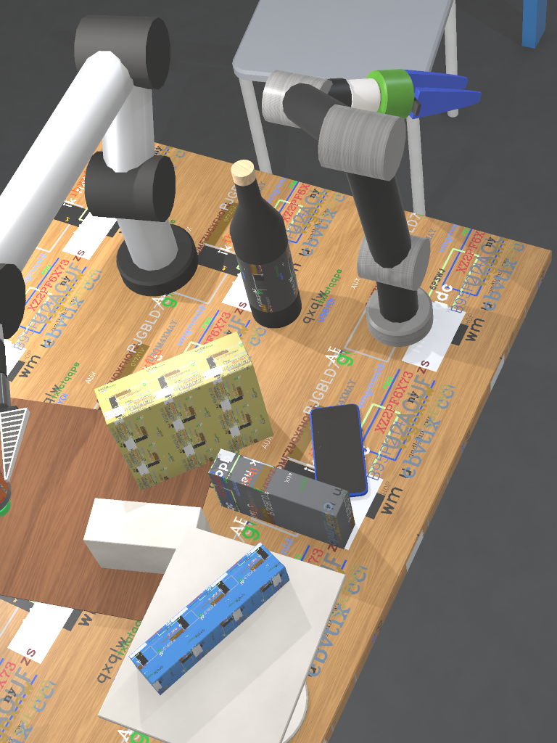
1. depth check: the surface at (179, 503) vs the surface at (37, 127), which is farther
the surface at (37, 127)
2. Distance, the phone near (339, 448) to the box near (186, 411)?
0.23 meters
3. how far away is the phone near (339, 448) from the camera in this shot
1.59 meters
